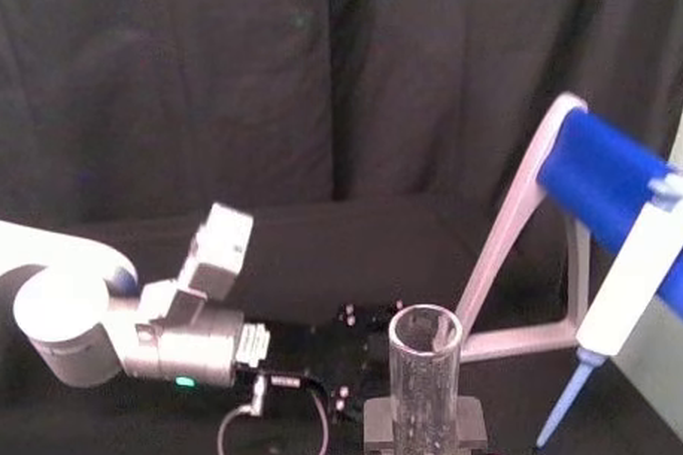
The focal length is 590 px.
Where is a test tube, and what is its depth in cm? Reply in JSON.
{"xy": [424, 330], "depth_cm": 13.6}
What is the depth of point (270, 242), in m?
0.79
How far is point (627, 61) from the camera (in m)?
0.79
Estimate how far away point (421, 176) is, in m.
0.90
